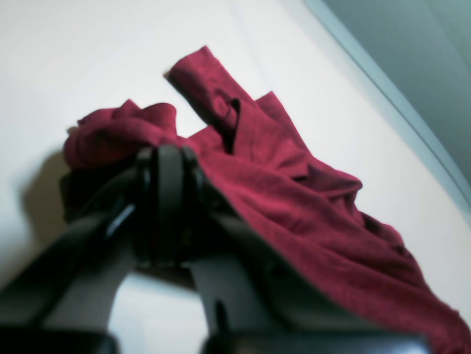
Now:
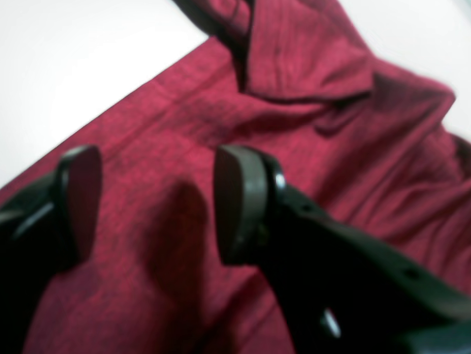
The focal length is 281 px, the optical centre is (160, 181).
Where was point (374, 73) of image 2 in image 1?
[309, 165]
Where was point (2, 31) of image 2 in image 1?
[79, 111]
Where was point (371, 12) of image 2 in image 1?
[307, 124]
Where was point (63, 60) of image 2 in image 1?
hidden
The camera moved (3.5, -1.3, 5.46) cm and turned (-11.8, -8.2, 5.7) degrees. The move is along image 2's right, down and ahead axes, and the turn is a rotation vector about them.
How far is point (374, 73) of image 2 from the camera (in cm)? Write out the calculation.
Same point in image 1: (309, 165)
Lens distortion: small
With the camera's turn undone = (309, 165) rotated by (11.8, 8.2, -5.7) degrees = (367, 82)
Parallax in y = 82 - 73 = 9 px, too small to triangulate
Estimated depth ≈ 16.2 cm
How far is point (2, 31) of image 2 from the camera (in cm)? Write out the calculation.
Same point in image 1: (79, 111)
Lens distortion: small
With the camera's turn undone = (79, 111) rotated by (11.8, 8.2, -5.7) degrees = (107, 56)
Parallax in x = 107 - 2 = 105 px
Pixels from centre = 107 - 160 = -53 px
Depth = (focal length · move right - pixels from centre · move ahead) / parallax = (281 · 3.5 - (-53) · 5.46) / 105 = (983.5 - (-289.38)) / 105 = 1272.88 / 105 = 12.1 cm
